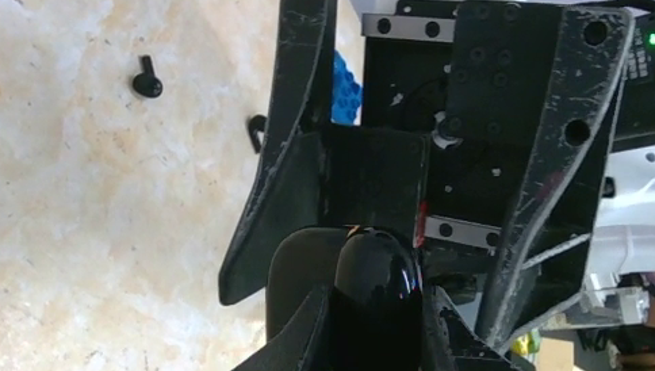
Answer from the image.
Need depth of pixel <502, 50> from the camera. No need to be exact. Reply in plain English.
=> It's about 207 millimeters away.
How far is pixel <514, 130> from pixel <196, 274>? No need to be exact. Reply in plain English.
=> Roughly 273 millimeters in a straight line.
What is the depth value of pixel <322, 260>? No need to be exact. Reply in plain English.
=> It's about 159 millimeters away.
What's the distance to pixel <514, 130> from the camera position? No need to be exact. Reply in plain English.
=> I'd estimate 210 millimeters.
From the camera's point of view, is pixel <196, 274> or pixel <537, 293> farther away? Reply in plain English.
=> It would be pixel <196, 274>.
